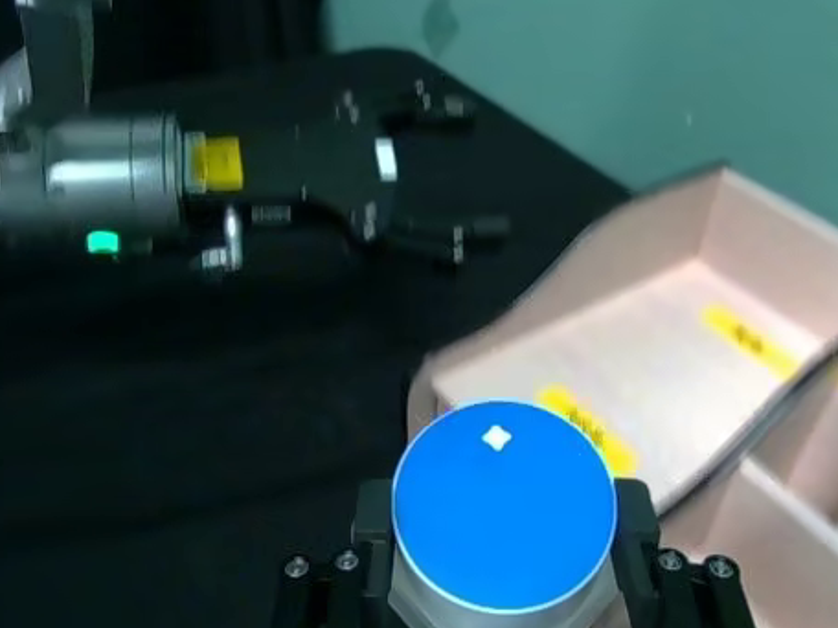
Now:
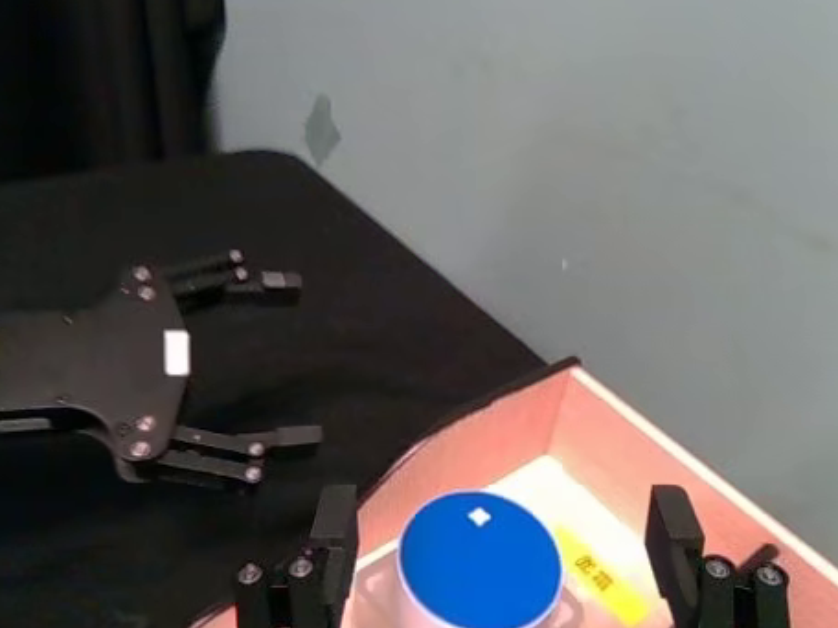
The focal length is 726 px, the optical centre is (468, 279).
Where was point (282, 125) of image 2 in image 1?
[396, 23]
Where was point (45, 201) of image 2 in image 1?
[200, 93]
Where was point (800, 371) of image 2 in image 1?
out of view
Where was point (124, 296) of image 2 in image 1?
[337, 120]
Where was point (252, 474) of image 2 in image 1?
[457, 255]
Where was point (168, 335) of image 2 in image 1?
[378, 145]
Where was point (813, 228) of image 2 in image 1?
out of view
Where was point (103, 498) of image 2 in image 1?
[301, 316]
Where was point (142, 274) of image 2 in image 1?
[349, 101]
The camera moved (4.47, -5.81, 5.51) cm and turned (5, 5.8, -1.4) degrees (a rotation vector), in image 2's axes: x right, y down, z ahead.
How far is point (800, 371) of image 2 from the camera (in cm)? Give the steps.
Same point in image 1: out of view, so can't triangulate
Estimated depth ≈ 39.2 cm
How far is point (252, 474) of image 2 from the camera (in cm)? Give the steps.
Same point in image 1: (457, 255)
Lens distortion: small
Without the rotation = (457, 255) rotated by (-5, -5.8, 1.4) degrees = (383, 317)
Parallax in y = 317 - 474 = -157 px
Pixels from centre = 317 - 279 = 38 px
Depth = (focal length * move down - pixels from centre * move ahead) / parallax = (726 * (-5.81) - 38 * 5.51) / (-157) = (-4218.06 - 209.38) / (-157) = -4427.44 / (-157) = 28.2 cm
